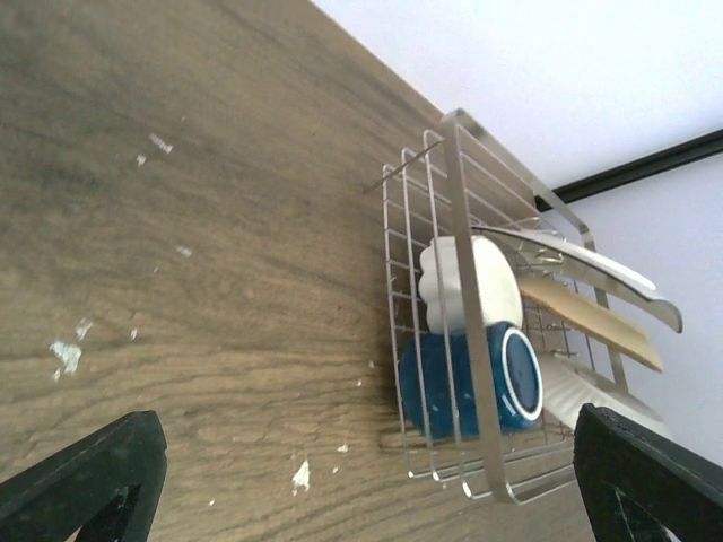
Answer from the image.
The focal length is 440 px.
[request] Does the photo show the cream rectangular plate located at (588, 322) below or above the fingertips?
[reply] In the photo, the cream rectangular plate located at (588, 322) is above the fingertips.
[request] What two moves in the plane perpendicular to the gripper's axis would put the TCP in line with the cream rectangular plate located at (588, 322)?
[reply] The in-plane displacement from the gripper axis to the cream rectangular plate located at (588, 322) amounts to 22.9 cm right and 16.5 cm down.
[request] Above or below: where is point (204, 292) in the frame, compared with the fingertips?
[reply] In the frame, point (204, 292) is above the fingertips.
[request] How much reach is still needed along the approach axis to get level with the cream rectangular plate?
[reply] Moving straight along its axis, the tool tip reaches the level of the cream rectangular plate after 32.2 cm.
